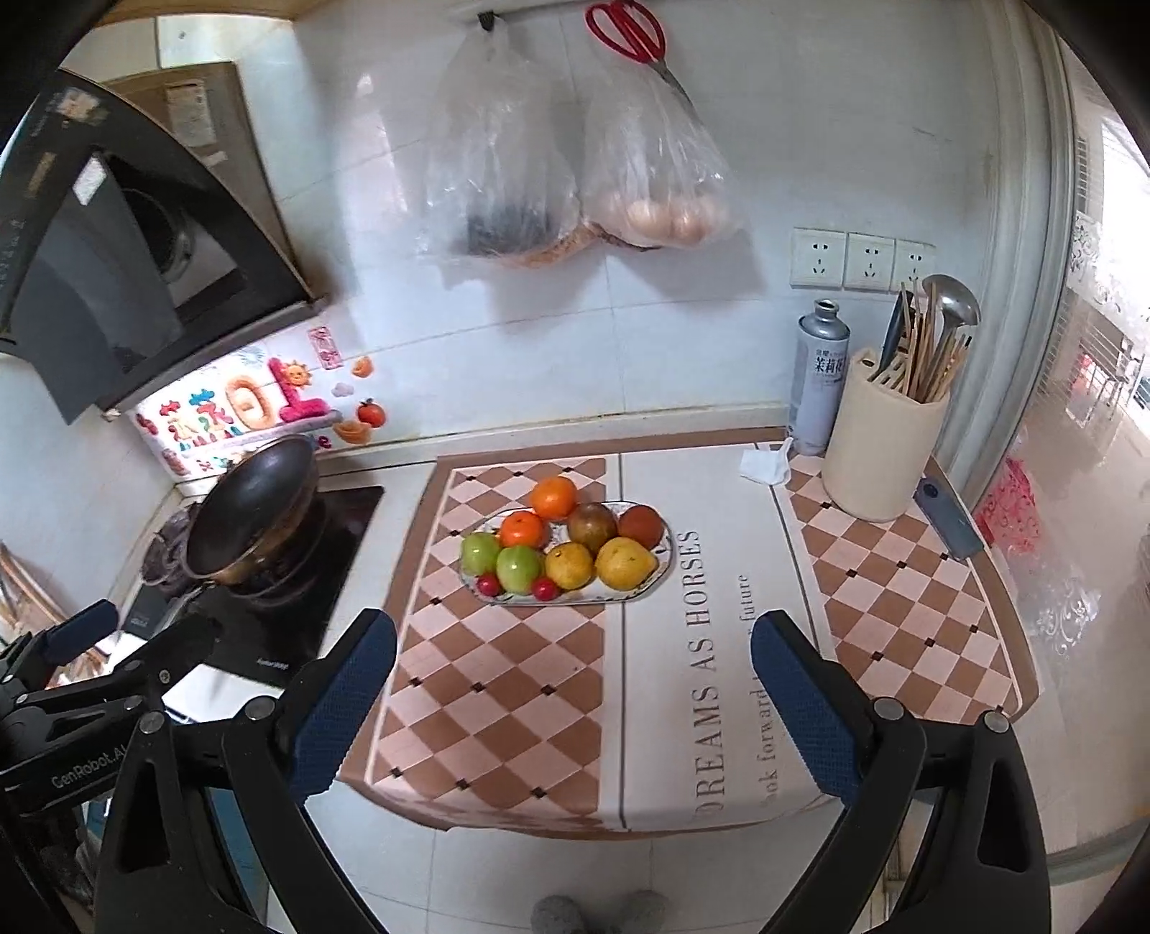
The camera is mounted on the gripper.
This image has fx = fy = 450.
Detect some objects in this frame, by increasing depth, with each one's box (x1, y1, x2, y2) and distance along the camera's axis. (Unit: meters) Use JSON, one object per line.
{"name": "clear plastic bag", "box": [584, 55, 740, 248], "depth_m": 0.372}
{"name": "clear plastic bag", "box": [420, 19, 589, 265], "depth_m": 0.374}
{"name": "beige utensil holder", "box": [822, 349, 949, 522], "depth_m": 0.447}
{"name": "yellow pear", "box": [545, 542, 594, 591], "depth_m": 0.508}
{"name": "small red fruit", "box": [532, 577, 561, 602], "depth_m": 0.508}
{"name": "green apple", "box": [496, 545, 543, 595], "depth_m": 0.517}
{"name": "oval fruit plate", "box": [460, 501, 673, 607], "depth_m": 0.525}
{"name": "silver gas canister", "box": [788, 300, 850, 455], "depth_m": 0.532}
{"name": "small red fruit", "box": [475, 573, 504, 598], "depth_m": 0.532}
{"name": "black induction cooktop", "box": [123, 486, 383, 688], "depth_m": 0.537}
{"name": "green apple", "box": [461, 532, 501, 576], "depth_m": 0.545}
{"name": "orange fruit", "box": [498, 510, 548, 548], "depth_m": 0.566}
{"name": "orange fruit", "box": [529, 476, 577, 521], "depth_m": 0.570}
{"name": "black wok", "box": [183, 435, 318, 586], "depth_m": 0.647}
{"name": "small red fruit", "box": [356, 398, 386, 428], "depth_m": 0.734}

